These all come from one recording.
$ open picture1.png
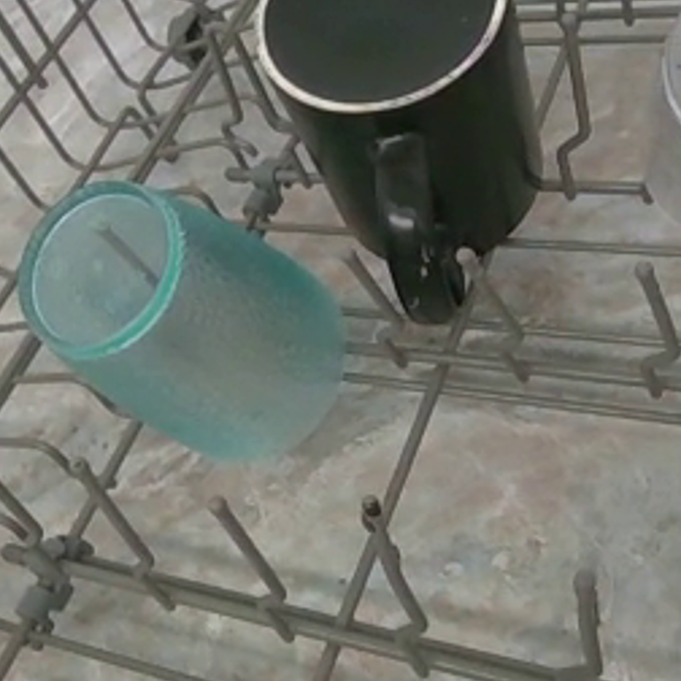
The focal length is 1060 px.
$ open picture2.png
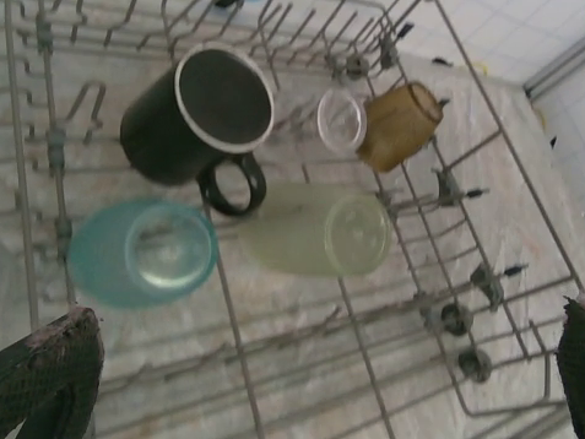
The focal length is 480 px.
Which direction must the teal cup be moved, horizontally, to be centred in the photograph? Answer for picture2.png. Right
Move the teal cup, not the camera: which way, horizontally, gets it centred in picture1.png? Right
